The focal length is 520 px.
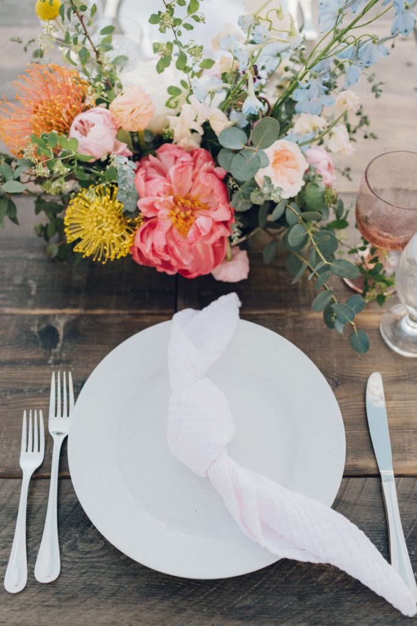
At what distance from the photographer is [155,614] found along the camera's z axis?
1.96 ft

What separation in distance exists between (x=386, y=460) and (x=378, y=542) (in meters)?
0.10

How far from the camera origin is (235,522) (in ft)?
2.00

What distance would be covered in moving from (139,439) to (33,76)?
1.73 feet

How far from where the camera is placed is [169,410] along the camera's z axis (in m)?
0.64

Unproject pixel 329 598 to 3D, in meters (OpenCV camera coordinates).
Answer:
(0.14, 0.33, 0.60)

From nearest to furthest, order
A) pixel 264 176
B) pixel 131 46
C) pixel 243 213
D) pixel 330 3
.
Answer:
pixel 330 3, pixel 264 176, pixel 243 213, pixel 131 46

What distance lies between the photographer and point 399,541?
2.05 ft

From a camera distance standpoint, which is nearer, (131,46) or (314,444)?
(314,444)

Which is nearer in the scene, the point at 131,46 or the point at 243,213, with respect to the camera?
the point at 243,213

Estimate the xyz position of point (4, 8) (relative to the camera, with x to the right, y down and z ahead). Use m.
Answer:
(-0.46, -0.69, 1.17)

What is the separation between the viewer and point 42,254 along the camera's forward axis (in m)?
0.88

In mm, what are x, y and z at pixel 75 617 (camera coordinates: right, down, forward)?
(-154, 352, 598)

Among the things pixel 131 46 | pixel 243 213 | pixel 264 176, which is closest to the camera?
pixel 264 176

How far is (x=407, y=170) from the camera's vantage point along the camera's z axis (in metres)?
0.77

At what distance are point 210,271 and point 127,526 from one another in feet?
1.16

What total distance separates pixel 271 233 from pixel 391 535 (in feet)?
1.51

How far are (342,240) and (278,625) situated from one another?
1.88 ft

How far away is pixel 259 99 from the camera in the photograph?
640 mm

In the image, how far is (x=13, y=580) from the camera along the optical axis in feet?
2.00

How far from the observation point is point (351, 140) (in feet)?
2.81

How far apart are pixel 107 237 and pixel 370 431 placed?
44 centimetres

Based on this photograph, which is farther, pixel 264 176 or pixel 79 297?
pixel 79 297
